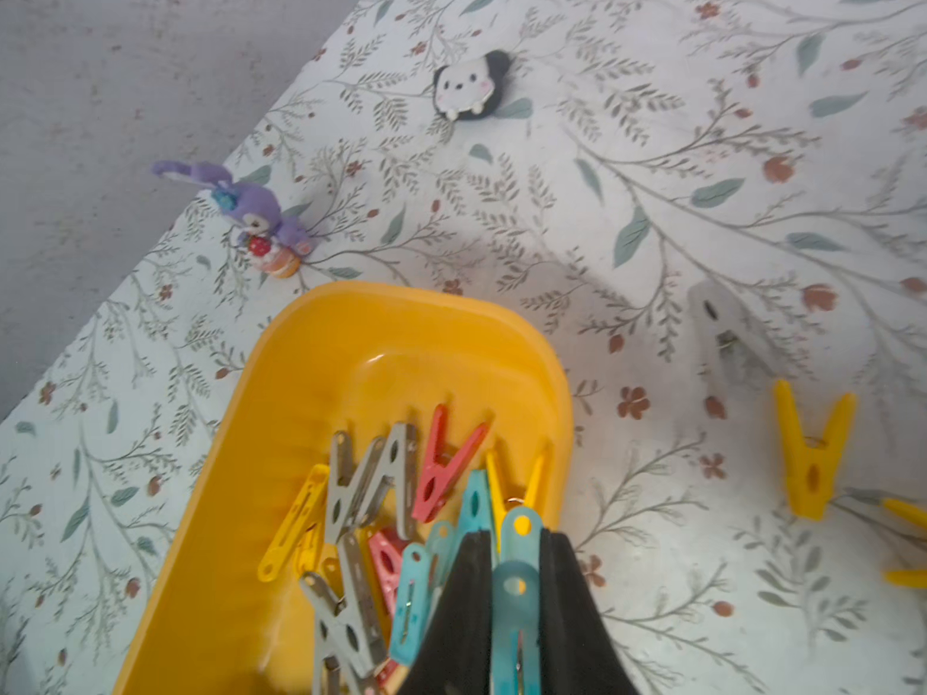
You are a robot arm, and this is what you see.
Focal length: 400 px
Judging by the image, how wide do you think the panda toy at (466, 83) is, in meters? 0.051 meters
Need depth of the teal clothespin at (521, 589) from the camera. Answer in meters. 0.081 meters
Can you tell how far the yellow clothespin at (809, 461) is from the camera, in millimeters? 174 millimeters
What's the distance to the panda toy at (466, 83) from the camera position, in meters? 0.275 meters
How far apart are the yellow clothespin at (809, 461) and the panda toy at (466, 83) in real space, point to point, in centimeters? 28.6 centimeters
